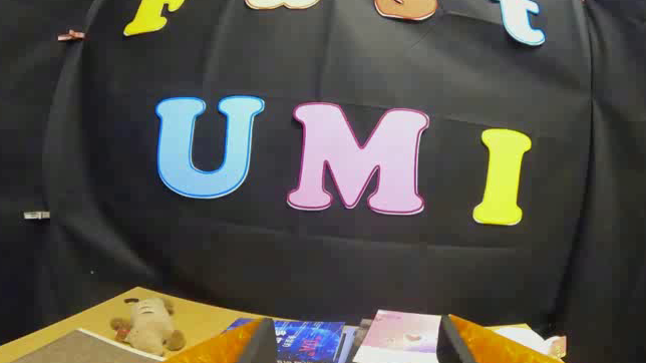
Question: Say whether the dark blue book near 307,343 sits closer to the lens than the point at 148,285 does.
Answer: Yep.

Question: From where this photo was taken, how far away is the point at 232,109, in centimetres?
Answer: The distance from the camera to the point at 232,109 is 91.0 cm.

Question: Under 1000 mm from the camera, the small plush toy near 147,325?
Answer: Yep.

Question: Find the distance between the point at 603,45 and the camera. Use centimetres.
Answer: The distance from the camera to the point at 603,45 is 73.5 cm.

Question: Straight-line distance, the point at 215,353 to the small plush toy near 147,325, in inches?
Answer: Between the point at 215,353 and the small plush toy near 147,325, the distance is 25.2 in.

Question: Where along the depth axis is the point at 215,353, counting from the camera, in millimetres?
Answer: From where the picture was taken, the point at 215,353 is about 103 mm away.

